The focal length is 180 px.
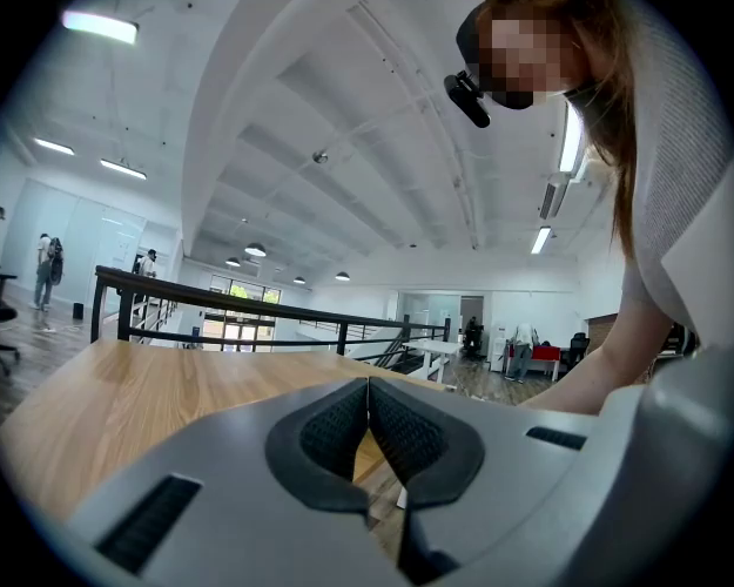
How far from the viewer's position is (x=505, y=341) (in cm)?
420.3

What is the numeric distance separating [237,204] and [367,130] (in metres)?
4.12

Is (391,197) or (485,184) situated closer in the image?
(485,184)

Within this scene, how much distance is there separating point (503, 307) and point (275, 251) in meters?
8.52

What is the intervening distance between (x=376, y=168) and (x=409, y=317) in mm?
4981

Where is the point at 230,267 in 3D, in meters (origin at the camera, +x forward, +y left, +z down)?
(5.986, 5.374, -1.036)

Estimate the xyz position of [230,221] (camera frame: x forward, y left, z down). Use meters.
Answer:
(4.754, 4.465, -2.362)

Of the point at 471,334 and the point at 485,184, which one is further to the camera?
the point at 471,334

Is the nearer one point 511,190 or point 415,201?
point 511,190

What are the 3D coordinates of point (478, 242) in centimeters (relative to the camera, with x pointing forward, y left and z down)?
(472.9, -336.4, -154.3)

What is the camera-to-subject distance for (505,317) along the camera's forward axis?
4506 mm

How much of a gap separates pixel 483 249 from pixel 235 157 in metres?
7.04

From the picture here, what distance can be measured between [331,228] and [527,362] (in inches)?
261.83

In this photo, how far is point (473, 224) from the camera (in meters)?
3.75

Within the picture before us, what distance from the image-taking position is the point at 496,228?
392.0cm

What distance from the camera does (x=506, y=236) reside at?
4109 mm

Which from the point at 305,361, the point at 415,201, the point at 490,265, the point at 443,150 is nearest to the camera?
the point at 305,361

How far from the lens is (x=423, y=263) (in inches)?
234.50

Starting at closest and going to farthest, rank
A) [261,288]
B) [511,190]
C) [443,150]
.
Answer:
1. [443,150]
2. [511,190]
3. [261,288]

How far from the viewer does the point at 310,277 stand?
26.798 ft

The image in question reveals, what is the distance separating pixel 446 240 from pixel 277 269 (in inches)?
260.97

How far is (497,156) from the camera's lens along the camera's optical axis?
79.30 inches

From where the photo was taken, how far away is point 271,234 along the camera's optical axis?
549.6 centimetres
